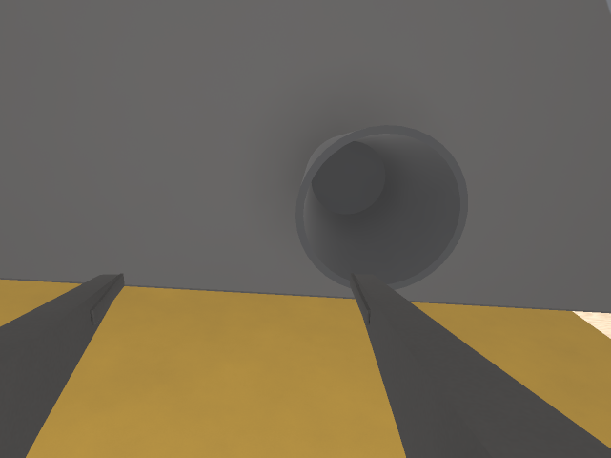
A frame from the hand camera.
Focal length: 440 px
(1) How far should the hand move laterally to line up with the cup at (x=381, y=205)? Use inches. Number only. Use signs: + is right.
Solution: +2.7
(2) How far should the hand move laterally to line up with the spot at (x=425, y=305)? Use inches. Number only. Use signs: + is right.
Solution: +6.5
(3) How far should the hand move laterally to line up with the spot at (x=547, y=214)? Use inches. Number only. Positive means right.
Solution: +6.5
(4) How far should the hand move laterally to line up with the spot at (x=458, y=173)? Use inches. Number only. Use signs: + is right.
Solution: +3.2
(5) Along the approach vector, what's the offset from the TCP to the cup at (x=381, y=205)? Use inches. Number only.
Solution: 4.2
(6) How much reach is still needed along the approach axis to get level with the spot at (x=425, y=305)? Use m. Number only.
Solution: 0.275
